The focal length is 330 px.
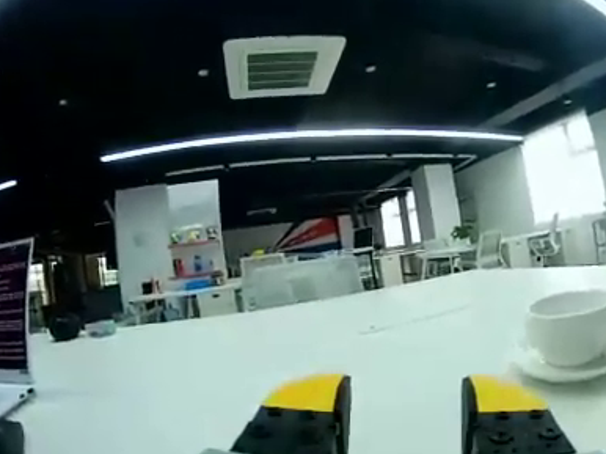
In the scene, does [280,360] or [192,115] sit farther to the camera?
[192,115]

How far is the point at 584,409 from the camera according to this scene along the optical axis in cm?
16.4

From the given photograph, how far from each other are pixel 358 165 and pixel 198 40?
4179mm

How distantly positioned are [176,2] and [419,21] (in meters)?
1.97

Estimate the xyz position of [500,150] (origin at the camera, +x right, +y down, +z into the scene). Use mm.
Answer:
(3663, -1503, 5372)

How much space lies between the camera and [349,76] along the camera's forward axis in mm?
3169

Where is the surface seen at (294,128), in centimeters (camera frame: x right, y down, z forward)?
(-15.2, -128.1, 424.2)

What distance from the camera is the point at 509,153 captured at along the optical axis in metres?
5.19

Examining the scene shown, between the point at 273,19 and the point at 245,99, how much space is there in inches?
48.58

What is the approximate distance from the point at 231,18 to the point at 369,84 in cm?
176.6

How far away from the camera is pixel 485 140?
16.566 ft

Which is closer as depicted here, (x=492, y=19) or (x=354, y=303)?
(x=354, y=303)

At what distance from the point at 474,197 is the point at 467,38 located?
417.0 centimetres

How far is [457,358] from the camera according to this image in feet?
1.24

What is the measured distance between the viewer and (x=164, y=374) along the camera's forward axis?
514mm

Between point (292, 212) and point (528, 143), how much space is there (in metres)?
4.54

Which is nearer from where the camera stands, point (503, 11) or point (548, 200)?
point (503, 11)

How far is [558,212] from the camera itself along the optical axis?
4.40 metres

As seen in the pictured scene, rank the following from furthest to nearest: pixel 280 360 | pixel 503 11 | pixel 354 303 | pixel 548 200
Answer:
pixel 548 200
pixel 503 11
pixel 354 303
pixel 280 360

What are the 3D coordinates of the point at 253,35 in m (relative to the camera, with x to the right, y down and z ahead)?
(-0.500, -1.539, 2.399)

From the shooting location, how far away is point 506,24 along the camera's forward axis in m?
2.20

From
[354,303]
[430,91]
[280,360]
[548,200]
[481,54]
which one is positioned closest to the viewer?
[280,360]

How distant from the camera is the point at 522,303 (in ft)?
1.83
